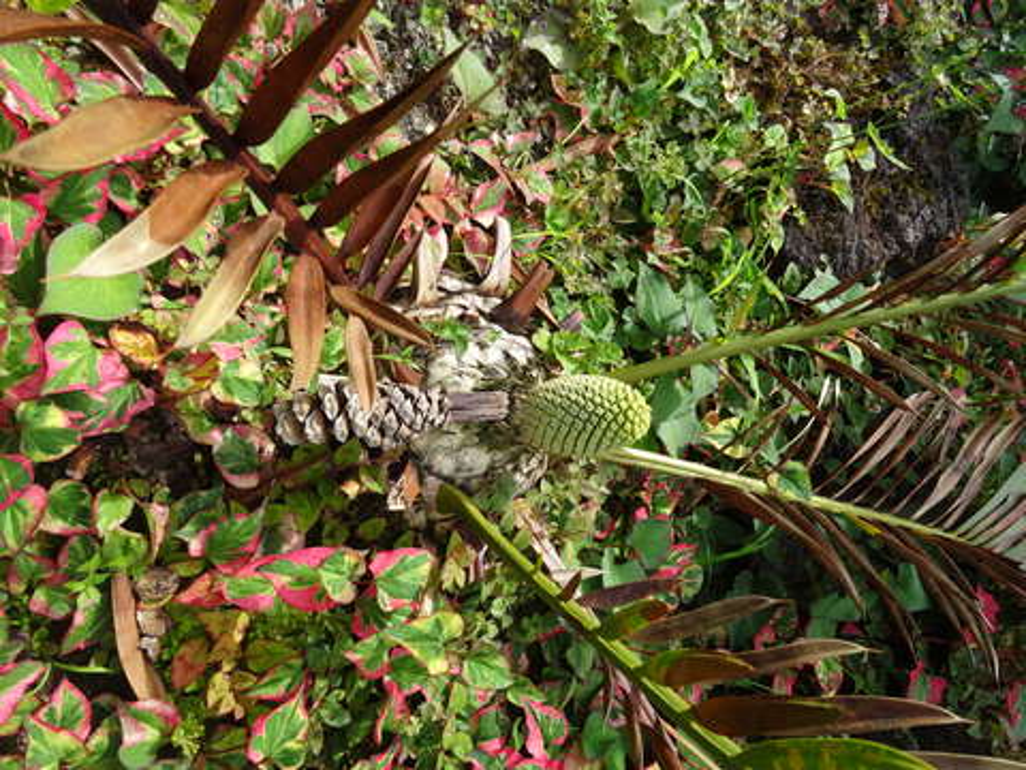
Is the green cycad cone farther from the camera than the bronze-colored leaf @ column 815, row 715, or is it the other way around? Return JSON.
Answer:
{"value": "green cycad cone"}
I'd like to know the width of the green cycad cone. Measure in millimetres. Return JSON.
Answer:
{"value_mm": 73}
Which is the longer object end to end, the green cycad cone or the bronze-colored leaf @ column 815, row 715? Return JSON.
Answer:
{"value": "bronze-colored leaf"}
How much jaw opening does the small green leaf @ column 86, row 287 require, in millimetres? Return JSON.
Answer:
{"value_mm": 73}
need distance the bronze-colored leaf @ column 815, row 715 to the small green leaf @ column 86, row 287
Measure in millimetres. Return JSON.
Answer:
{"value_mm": 581}
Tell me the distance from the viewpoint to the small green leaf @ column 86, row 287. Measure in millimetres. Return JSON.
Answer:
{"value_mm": 800}
